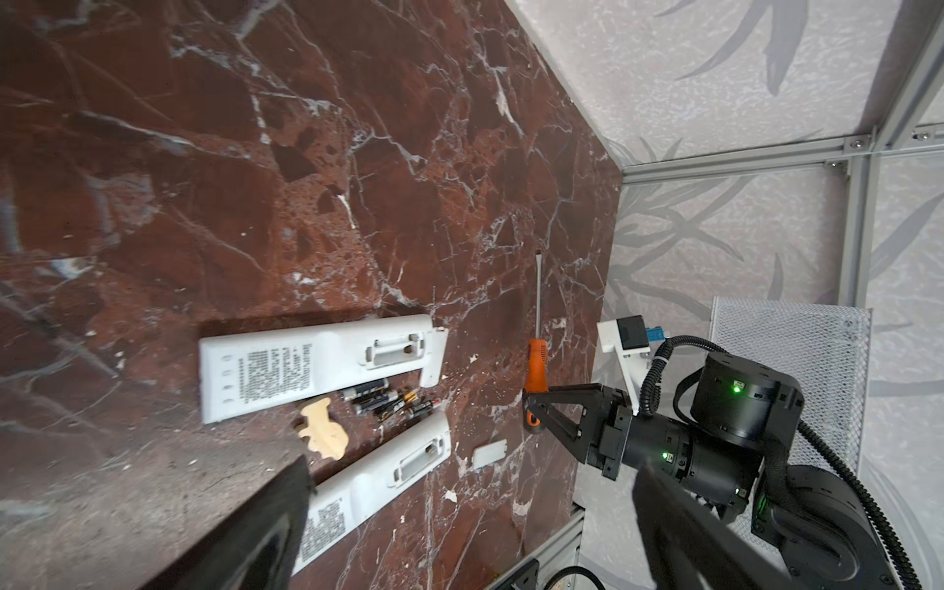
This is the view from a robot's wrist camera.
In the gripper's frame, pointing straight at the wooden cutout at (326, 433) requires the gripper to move down.
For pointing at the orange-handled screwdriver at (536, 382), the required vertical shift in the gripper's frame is down.
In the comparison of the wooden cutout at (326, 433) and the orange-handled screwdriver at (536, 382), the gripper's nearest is the wooden cutout.
